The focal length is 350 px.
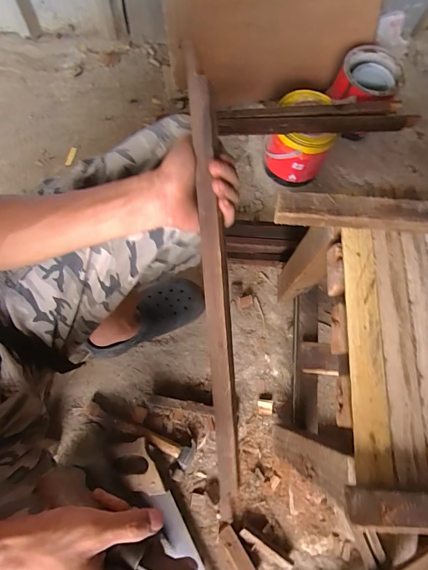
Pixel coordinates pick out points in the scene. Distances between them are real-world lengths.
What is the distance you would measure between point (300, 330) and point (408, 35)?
40.22 inches

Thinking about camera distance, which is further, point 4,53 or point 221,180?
point 4,53

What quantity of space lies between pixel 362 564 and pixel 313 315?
48.1 centimetres

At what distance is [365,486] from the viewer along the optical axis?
0.321m

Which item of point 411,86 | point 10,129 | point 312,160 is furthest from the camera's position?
point 411,86

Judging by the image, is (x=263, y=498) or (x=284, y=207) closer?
(x=284, y=207)

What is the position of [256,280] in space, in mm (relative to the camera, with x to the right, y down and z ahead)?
(104, -10, 849)

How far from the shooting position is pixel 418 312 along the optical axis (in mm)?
396

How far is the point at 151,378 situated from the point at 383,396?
1.728ft

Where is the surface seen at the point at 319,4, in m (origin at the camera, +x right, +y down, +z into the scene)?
(0.255, -0.678, 0.838)

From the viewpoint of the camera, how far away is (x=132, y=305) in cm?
69.8

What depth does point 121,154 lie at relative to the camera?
42.5cm

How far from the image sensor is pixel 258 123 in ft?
2.356

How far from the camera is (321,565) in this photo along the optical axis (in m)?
0.663

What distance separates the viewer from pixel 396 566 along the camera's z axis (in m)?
0.622

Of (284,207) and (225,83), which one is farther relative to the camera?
(225,83)

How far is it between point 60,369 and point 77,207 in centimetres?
27.3

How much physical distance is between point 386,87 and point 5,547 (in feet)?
3.520

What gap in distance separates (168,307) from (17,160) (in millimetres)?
580

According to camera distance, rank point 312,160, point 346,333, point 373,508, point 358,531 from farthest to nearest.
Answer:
point 312,160 → point 358,531 → point 346,333 → point 373,508

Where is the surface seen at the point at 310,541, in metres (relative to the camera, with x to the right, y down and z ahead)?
(0.185, 0.494, 0.669)

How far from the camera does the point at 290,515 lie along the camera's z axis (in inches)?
27.27

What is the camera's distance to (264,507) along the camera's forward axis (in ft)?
2.303
